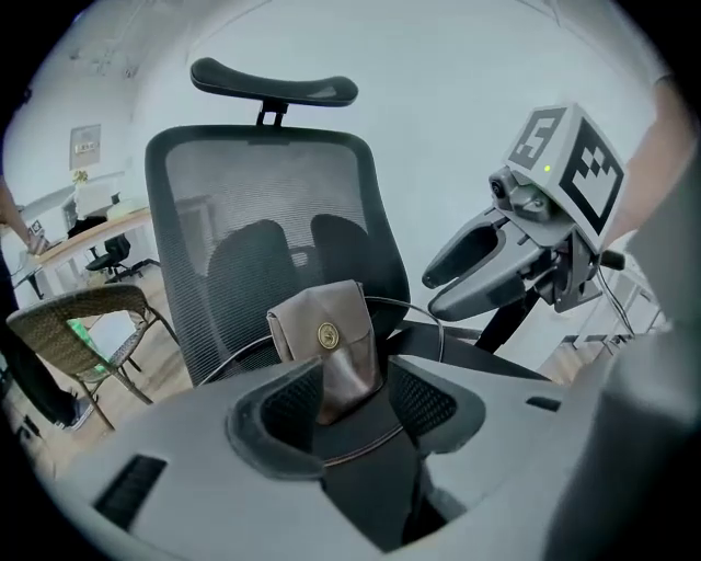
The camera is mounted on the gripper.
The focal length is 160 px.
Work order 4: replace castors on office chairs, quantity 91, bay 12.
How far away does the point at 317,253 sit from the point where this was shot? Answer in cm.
28.1 cm
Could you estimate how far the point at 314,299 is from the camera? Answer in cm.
23.5 cm
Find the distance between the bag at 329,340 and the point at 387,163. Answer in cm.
66.3 cm
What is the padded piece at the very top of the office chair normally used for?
It is a headrest, used to support a seated person's head and neck.
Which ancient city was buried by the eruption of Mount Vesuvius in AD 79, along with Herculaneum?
Pompeii was buried by that eruption.
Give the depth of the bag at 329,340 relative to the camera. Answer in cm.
23.3 cm
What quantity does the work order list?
The work order lists a quantity of 91.
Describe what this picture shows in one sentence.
A small brown leather-look bag with a round gold-coloured clasp sits on a black mesh office chair, with gripper jaws in front of it and another gripper with patterned markers to the right.
